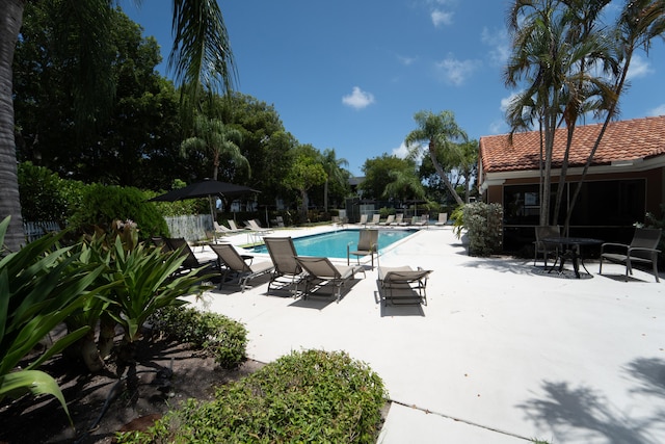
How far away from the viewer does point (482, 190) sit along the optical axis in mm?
15547

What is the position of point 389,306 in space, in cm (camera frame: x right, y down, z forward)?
(97, 144, 492)

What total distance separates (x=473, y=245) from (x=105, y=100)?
1035 cm

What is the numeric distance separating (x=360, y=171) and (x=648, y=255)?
46.8 m

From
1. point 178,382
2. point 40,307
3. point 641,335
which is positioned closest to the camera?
point 40,307

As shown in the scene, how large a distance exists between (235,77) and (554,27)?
824 cm

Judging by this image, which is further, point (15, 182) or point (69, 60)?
point (69, 60)

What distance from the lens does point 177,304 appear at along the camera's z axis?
278cm

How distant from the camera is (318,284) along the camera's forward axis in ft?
20.7

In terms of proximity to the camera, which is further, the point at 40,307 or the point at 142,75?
the point at 142,75

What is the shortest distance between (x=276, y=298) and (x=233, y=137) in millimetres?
21189

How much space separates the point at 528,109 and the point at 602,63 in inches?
70.2

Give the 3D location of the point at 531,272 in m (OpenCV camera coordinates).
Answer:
(4.92, 1.26, 7.09)

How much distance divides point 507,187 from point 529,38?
4651mm

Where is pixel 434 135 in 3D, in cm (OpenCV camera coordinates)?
(679, -572, 1902)

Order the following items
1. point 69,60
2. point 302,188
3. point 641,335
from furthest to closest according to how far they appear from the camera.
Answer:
point 302,188, point 69,60, point 641,335

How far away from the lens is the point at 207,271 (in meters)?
7.18

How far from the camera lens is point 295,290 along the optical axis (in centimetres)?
558

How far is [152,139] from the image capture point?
22.0m

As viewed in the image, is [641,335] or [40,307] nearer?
[40,307]

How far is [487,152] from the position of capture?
12578mm

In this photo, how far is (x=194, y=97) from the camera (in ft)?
13.7

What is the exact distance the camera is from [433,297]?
533cm
